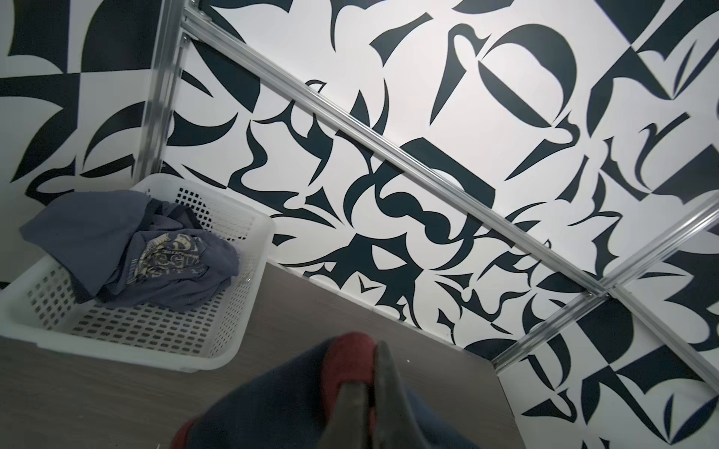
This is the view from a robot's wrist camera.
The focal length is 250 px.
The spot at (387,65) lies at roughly 48.4 cm from the camera.
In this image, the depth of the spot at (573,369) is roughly 74.6 cm.
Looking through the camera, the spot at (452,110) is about 52.6 cm away.
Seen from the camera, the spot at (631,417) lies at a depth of 60.8 cm.
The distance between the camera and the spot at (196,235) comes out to 50.3 cm.
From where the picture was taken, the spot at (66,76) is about 32.7 cm away.
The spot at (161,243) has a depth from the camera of 43.5 cm.
